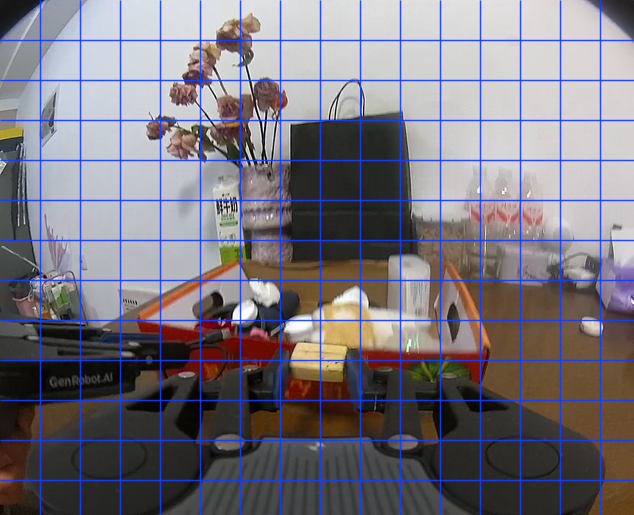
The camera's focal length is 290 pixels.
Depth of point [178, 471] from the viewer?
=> Point [178, 471] sits about 4.3 centimetres away.
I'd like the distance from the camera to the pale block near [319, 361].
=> Roughly 13.1 centimetres.
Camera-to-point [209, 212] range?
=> That's 86.2 centimetres.
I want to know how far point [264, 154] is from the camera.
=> Somewhere near 60.9 centimetres.
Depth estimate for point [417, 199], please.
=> Its depth is about 64.5 centimetres.
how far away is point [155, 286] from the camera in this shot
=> Roughly 107.2 centimetres from the viewpoint.
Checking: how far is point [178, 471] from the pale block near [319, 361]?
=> Best guess: 9.3 centimetres.
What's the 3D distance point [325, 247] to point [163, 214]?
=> Roughly 67.2 centimetres.
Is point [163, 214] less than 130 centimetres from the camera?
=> yes
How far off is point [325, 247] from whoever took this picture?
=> I'd estimate 63.9 centimetres.
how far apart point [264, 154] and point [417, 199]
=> Best guess: 36.8 centimetres.
